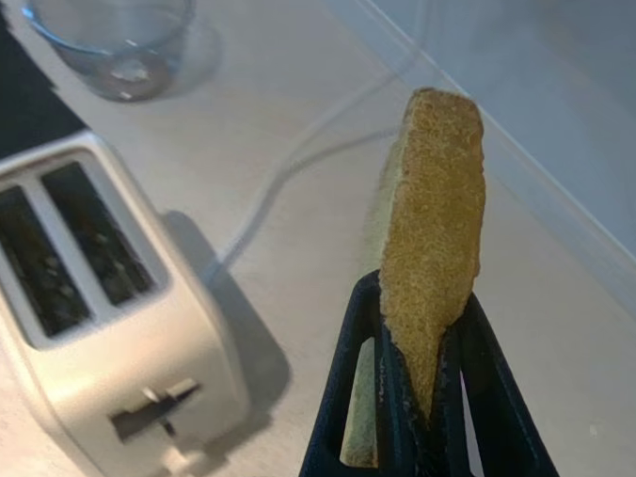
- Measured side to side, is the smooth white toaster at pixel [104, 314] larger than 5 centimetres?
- yes
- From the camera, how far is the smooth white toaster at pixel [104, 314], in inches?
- It's roughly 15.1 inches from the lens.
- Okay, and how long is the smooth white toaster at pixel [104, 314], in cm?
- Probably 25.8 centimetres.
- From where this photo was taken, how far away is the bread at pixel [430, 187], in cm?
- It's roughly 11.6 centimetres from the lens.
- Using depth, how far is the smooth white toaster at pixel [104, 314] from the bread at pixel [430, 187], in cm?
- Around 31.9 centimetres, point to point.
